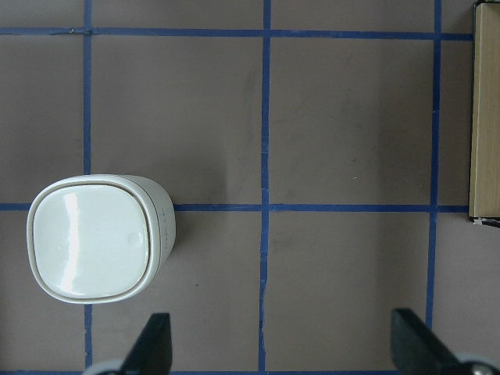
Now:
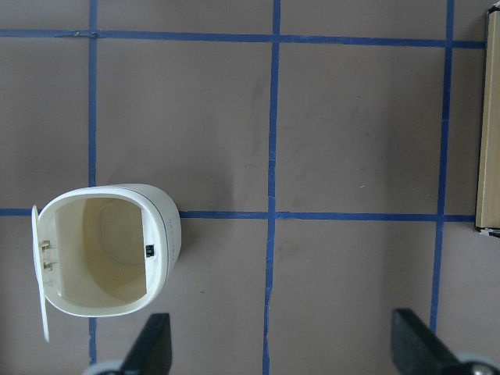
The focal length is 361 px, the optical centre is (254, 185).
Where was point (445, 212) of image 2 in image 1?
[438, 203]
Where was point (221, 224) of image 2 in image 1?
[215, 217]
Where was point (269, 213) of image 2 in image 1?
[263, 205]
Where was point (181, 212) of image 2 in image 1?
[175, 205]
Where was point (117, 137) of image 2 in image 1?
[112, 132]
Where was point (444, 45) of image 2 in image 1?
[433, 38]
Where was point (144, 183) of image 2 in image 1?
[139, 175]
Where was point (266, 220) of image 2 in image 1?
[259, 212]
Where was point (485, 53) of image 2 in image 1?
[473, 45]
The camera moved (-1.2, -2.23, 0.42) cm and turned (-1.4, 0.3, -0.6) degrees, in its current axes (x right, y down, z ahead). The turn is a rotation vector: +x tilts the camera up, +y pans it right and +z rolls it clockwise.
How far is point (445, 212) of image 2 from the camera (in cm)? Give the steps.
Same point in image 1: (438, 203)
Lens distortion: small
Corrected for the turn = (438, 203) rotated by (1.4, -0.3, 0.6) degrees = (435, 196)
Disparity in y = 196 - 212 = -16 px
Pixels from centre = 196 - 185 = 11 px
Depth = (focal length * move down - pixels from centre * move ahead) / disparity = (361 * (-2.23) - 11 * 0.42) / (-16) = (-805.03 - 4.62) / (-16) = -809.65 / (-16) = 50.6 cm
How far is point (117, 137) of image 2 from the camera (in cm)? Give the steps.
Same point in image 1: (112, 132)
Lens distortion: small
Corrected for the turn = (112, 132) rotated by (1.4, -0.3, 0.6) degrees = (110, 121)
Disparity in y = 121 - 137 = -16 px
Pixels from centre = 121 - 185 = -64 px
Depth = (focal length * move down - pixels from centre * move ahead) / disparity = (361 * (-2.23) - (-64) * 0.42) / (-16) = (-805.03 - (-26.88)) / (-16) = -778.15 / (-16) = 48.6 cm
